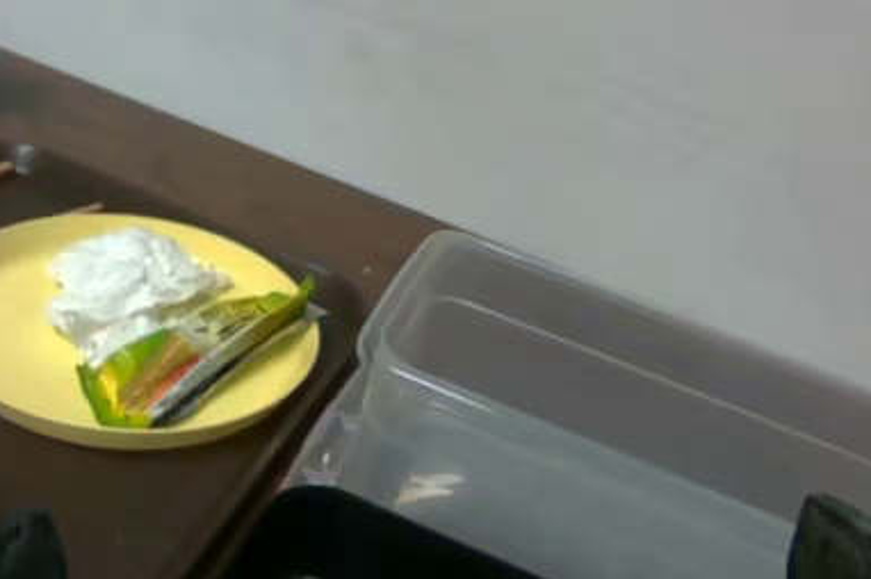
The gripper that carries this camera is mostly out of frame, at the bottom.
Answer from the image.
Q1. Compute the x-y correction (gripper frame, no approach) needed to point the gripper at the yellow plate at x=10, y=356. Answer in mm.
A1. It's 186 millimetres left and 95 millimetres down in the gripper's frame.

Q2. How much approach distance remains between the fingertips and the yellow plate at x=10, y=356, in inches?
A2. 8.8 inches more.

